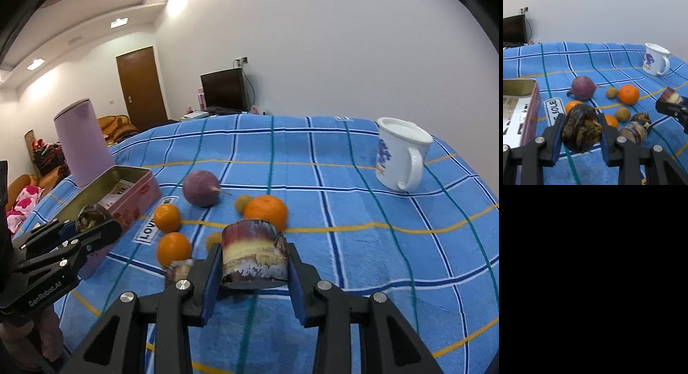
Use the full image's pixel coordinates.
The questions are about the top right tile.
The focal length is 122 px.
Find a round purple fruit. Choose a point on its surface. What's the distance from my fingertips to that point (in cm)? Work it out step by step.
Where the fingertips would meet: at (580, 117), depth ≈ 13.1 cm
Round purple fruit: at (583, 87), depth ≈ 22.9 cm
Forward = object depth - fingertip depth = 22.9 - 13.1 = 9.8 cm
Right of the fingertips ≈ 0.5 cm
Down from the fingertips ≈ -3.2 cm
Distance = √(forward² + right² + down²) = √(9.8² + 0.5² + (-3.2)²) = 10.3 cm
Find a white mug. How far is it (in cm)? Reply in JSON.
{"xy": [655, 59], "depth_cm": 35.2}
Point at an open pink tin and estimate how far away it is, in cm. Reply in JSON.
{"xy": [508, 81], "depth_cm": 22.3}
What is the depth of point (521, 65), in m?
0.332
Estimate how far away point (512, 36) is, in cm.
158.7
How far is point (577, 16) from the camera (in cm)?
127.3
